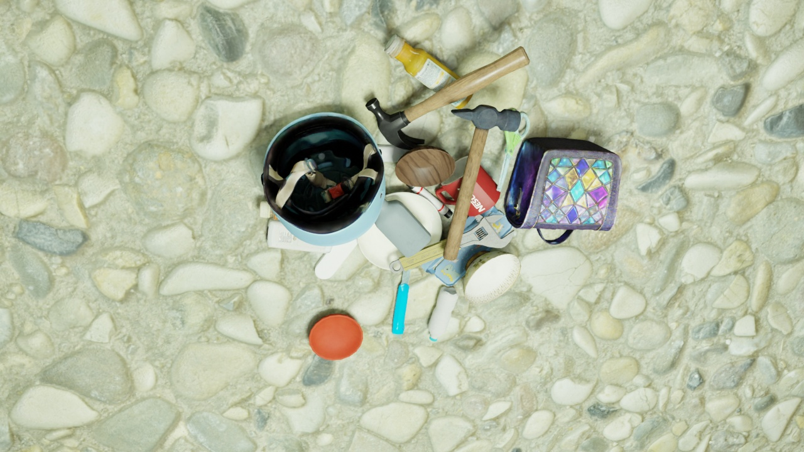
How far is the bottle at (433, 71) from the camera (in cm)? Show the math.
Edge pixels: (388, 41), (469, 100)
Physical span across the view: about 19.1 cm
Span in pixels = sqrt((469 - 388)^2 + (100 - 41)^2) = 100 px
Focal length: about 580 px
Distance from the camera = focal length * physical span / span in pixels = 580 * 19.1 / 100 = 110.8 cm
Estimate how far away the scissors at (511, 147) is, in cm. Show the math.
Edge pixels: (528, 117), (496, 188)
Physical span across the view: about 15.9 cm
Span in pixels = sqrt((528 - 496)^2 + (188 - 117)^2) = 78 px
Distance from the camera = focal length * physical span / span in pixels = 580 * 15.9 / 78 = 118.2 cm
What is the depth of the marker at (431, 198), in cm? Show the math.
Edge pixels: (411, 186), (450, 218)
Physical span across the view: about 10.7 cm
Span in pixels = sqrt((450 - 411)^2 + (218 - 186)^2) = 50 px
Distance from the camera = focal length * physical span / span in pixels = 580 * 10.7 / 50 = 124.1 cm
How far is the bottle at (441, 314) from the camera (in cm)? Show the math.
Edge pixels: (451, 286), (432, 341)
Physical span across the view: about 13.4 cm
Span in pixels = sqrt((451 - 432)^2 + (341 - 286)^2) = 58 px
Distance from the camera = focal length * physical span / span in pixels = 580 * 13.4 / 58 = 134.0 cm
